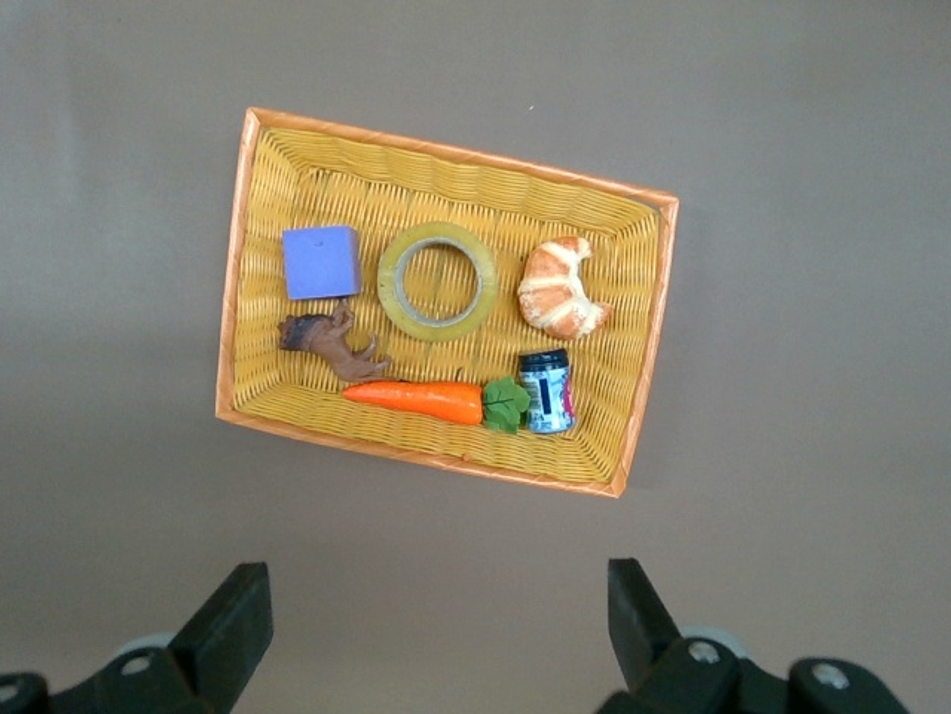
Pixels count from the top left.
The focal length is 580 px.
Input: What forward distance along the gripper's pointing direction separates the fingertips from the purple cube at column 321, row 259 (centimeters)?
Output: 36.7
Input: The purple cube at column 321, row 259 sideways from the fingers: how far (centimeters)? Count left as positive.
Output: 12.7
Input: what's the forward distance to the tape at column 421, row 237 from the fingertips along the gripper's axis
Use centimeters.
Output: 38.4
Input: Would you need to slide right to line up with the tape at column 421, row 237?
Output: no
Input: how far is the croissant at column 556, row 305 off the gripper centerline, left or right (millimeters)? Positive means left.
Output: -87
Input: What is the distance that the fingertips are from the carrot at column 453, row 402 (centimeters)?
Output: 40.0
